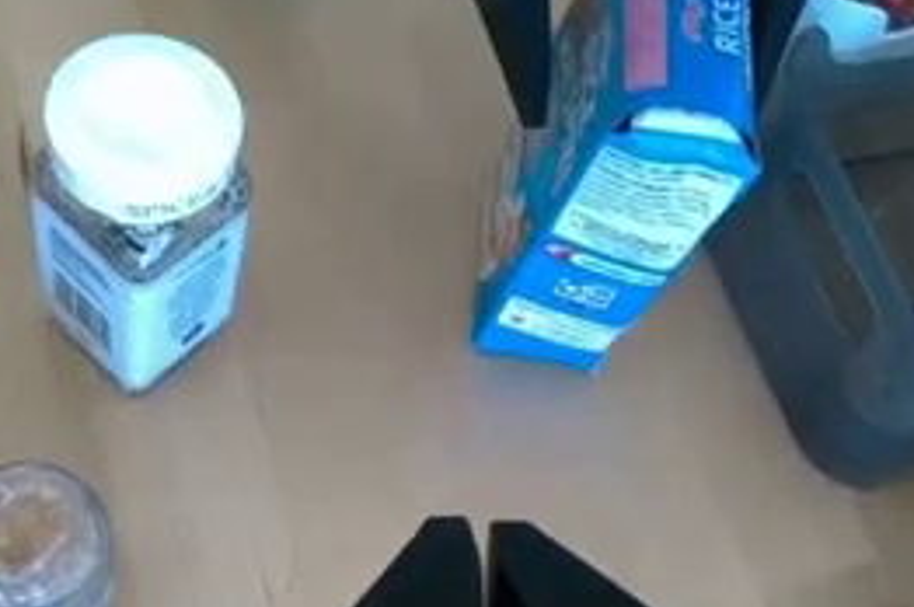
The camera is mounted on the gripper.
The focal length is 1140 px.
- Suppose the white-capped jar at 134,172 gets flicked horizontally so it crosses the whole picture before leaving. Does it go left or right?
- right
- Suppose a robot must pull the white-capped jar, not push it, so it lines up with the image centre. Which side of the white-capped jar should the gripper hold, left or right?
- right
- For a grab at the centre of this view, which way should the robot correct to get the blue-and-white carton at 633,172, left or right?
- right
